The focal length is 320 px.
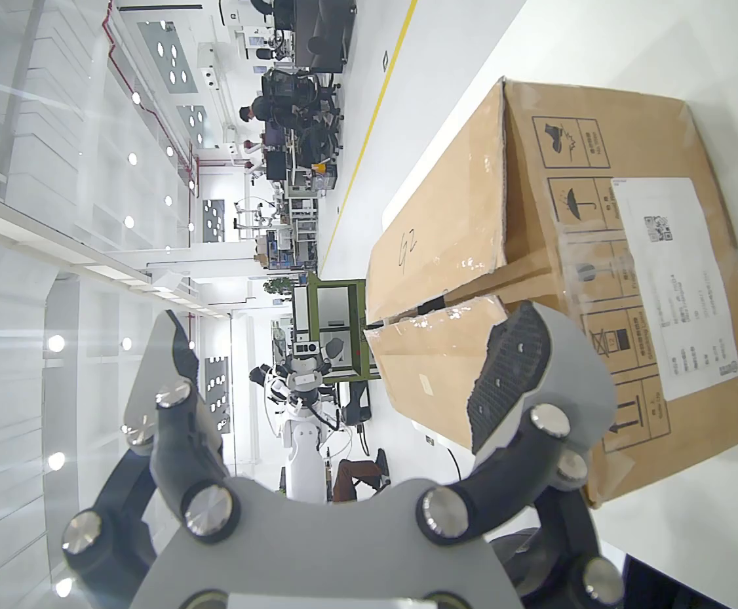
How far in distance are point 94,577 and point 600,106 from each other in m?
0.310

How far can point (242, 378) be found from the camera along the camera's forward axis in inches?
245.27

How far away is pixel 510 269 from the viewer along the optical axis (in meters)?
0.202

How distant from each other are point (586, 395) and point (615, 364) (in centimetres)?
13.4

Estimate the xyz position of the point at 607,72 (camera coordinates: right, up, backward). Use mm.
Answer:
(215, 207, -268)

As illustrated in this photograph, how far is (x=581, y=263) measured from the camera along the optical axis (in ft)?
0.587

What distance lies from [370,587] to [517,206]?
198 millimetres

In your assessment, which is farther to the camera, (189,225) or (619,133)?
(189,225)

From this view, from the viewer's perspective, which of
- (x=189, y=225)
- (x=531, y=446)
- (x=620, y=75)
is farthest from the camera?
(x=189, y=225)

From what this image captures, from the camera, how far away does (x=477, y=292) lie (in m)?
0.236

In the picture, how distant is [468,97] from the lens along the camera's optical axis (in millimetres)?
471

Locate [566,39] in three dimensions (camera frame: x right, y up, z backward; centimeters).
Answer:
(20.1, 26.7, -29.9)

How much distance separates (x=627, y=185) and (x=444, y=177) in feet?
0.399

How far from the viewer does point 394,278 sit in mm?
356

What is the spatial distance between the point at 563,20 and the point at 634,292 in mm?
305

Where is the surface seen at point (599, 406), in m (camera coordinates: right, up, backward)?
(0.052, -0.023, -0.072)

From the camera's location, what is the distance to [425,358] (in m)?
0.306

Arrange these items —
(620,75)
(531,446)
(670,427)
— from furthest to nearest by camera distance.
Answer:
(620,75) → (670,427) → (531,446)

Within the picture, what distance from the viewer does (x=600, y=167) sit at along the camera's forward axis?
0.192m

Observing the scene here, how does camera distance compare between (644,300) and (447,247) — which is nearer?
(644,300)

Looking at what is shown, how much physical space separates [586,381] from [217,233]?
683.5cm

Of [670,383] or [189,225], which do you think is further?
[189,225]

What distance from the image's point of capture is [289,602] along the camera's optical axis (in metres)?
0.048
